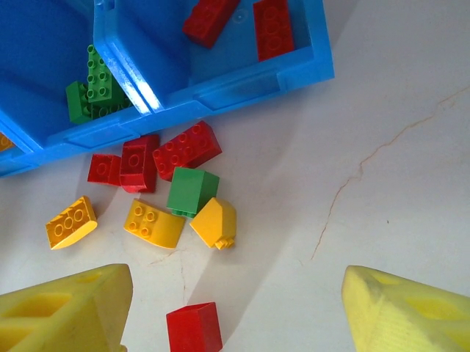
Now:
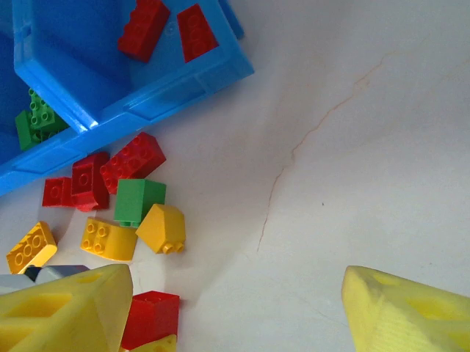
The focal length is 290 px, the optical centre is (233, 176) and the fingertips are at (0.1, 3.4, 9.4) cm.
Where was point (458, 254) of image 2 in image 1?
out of view
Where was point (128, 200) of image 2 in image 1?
[184, 189]
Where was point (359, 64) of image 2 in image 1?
[446, 84]
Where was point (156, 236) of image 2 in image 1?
[212, 230]
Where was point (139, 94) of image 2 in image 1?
[213, 83]
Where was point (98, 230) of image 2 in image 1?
[145, 214]
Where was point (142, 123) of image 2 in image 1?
[206, 112]
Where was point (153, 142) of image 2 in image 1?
[211, 133]
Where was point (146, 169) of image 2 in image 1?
[201, 159]
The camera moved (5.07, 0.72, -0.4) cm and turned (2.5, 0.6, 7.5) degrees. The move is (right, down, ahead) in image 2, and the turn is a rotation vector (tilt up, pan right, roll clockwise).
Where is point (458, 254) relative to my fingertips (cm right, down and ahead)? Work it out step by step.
Match in image 1: out of view, so can't triangulate
Estimated depth ≈ 18.4 cm
Right of the camera ≈ 14.5 cm
Down from the camera ≈ 5.0 cm
Offset = (right, down, depth) - fingertips = (14.5, 5.0, 18.4) - (0.1, 3.4, 9.4) = (14.4, 1.6, 9.0) cm
Between the fingers? no
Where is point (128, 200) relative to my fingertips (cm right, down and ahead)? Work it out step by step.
Match in image 1: (184, 189)
Lens distortion: small
Corrected for the turn = (184, 189) rotated by (-2.5, -0.6, -7.5) degrees = (184, 208)
Shift in x = 184 - 128 = 56 px
Pixels from centre = 184 - 233 = -49 px
Depth = (focal length × move right - pixels from centre × move ahead) / shift = (290 × 5.07 - (-49) × (-0.4)) / 56 = (1470.3 - 19.6) / 56 = 1450.7 / 56 = 25.9 cm
Right of the camera = (x - centre x) × depth / focal length = (128 - 233) × 25.9 / 290 = -9.4 cm
Down from the camera = (y - centre y) × depth / focal length = (200 - 176) × 25.9 / 290 = 2.1 cm
Offset = (right, down, depth) - fingertips = (-9.4, 2.1, 25.9) - (0.1, 3.4, 9.4) = (-9.5, -1.3, 16.5) cm
Between the fingers? no
